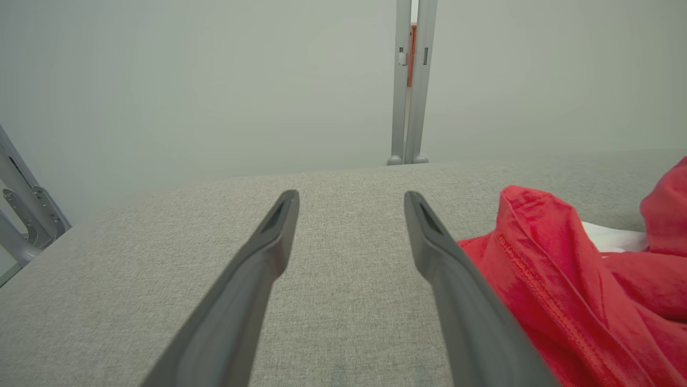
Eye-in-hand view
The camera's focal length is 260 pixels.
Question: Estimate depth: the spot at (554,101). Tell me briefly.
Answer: Around 63.6cm.

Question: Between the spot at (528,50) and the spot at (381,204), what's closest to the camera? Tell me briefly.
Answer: Looks like the spot at (381,204).

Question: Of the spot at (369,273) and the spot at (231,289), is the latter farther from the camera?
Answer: no

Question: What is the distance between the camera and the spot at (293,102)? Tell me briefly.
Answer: Somewhere near 62.0cm.

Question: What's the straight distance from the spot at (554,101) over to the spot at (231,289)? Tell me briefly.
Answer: roughly 82.5cm

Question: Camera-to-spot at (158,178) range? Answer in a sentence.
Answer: That's 69.6cm.

